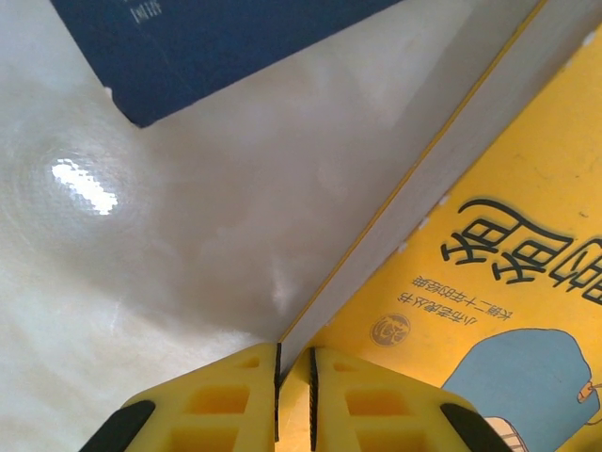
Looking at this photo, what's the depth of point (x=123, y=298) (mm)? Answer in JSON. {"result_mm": 88}
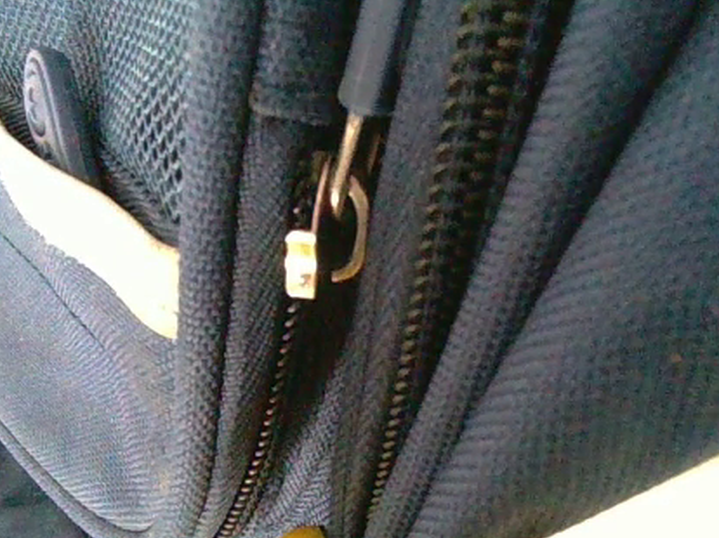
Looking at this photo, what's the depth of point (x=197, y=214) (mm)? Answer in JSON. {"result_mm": 77}
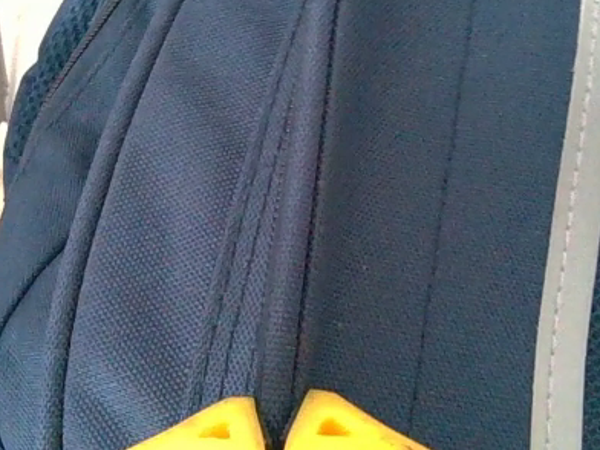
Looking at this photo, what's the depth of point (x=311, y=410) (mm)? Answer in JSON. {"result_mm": 85}
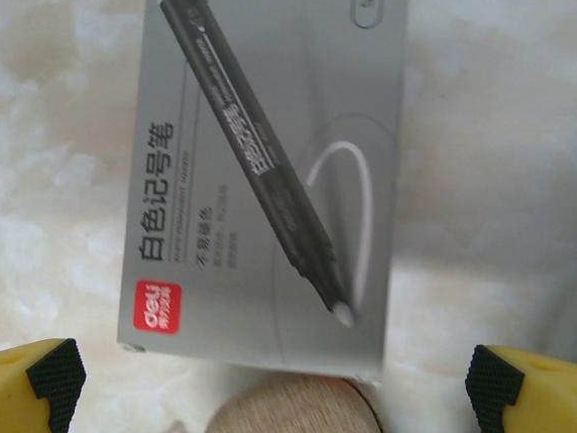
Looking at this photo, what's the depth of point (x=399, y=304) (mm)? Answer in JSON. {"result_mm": 149}
